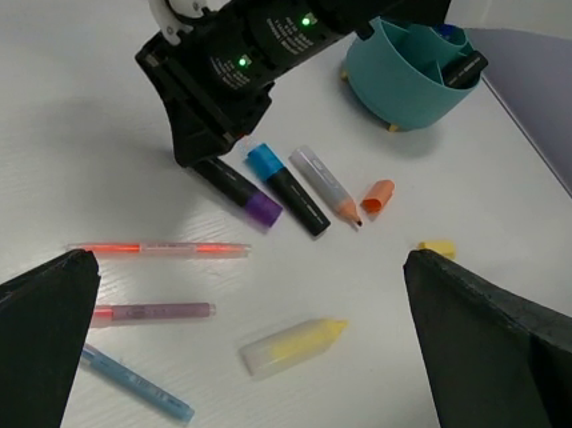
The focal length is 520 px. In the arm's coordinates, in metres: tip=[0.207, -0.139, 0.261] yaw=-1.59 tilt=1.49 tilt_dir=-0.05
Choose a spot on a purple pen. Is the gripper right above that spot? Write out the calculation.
Purple pen: at (152, 311)
Where the gripper would land: (103, 425)
Offset right in the picture: about 0.021 m
Offset up in the picture: about 0.082 m
Picture right, in the arm's axes = (cos(yaw), sin(yaw)) = (cos(-1.59), sin(-1.59)) = (-0.019, -1.000)
Picture up, in the arm's axes = (-sin(yaw), cos(yaw)) = (1.000, -0.019)
Move = offset right * picture right + offset up * picture up = 0.021 * (-0.019, -1.000) + 0.082 * (1.000, -0.019) = (0.082, -0.023) m
Target = tip + move = (0.207, -0.139) + (0.082, -0.023) = (0.289, -0.162) m
Distance to move = sqrt(0.082^2 + (-0.023)^2) = 0.085 m
Lined up (within 0.02 m)? 0.085 >= 0.02, so no
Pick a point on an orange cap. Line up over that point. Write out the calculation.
Orange cap: at (380, 194)
Where the gripper would land: (103, 425)
Offset right in the picture: about 0.241 m
Offset up in the picture: about 0.246 m
Picture right, in the arm's axes = (cos(yaw), sin(yaw)) = (cos(-1.59), sin(-1.59)) = (-0.019, -1.000)
Picture up, in the arm's axes = (-sin(yaw), cos(yaw)) = (1.000, -0.019)
Move = offset right * picture right + offset up * picture up = 0.241 * (-0.019, -1.000) + 0.246 * (1.000, -0.019) = (0.241, -0.246) m
Target = tip + move = (0.207, -0.139) + (0.241, -0.246) = (0.448, -0.385) m
Distance to move = sqrt(0.241^2 + (-0.246)^2) = 0.344 m
Lined up to begin with (within 0.02 m)? 0.344 >= 0.02, so no
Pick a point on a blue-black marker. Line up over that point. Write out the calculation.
Blue-black marker: at (268, 167)
Where the gripper would land: (103, 425)
Offset right in the picture: about 0.113 m
Offset up in the picture: about 0.242 m
Picture right, in the arm's axes = (cos(yaw), sin(yaw)) = (cos(-1.59), sin(-1.59)) = (-0.019, -1.000)
Picture up, in the arm's axes = (-sin(yaw), cos(yaw)) = (1.000, -0.019)
Move = offset right * picture right + offset up * picture up = 0.113 * (-0.019, -1.000) + 0.242 * (1.000, -0.019) = (0.240, -0.118) m
Target = tip + move = (0.207, -0.139) + (0.240, -0.118) = (0.447, -0.257) m
Distance to move = sqrt(0.240^2 + (-0.118)^2) = 0.267 m
Lined up to begin with (within 0.02 m)? 0.267 >= 0.02, so no
